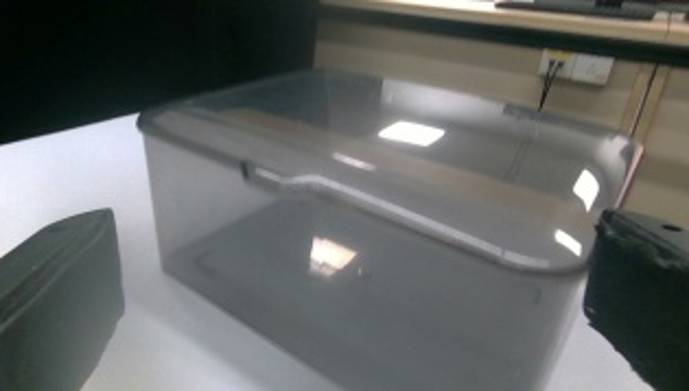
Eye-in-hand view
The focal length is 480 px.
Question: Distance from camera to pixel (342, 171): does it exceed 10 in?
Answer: no

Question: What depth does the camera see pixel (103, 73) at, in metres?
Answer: Estimated at 1.268 m.

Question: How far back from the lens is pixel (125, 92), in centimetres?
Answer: Estimated at 134.1 cm.

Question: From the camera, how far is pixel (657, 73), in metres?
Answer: Its depth is about 1.248 m.

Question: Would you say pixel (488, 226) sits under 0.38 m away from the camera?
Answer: yes

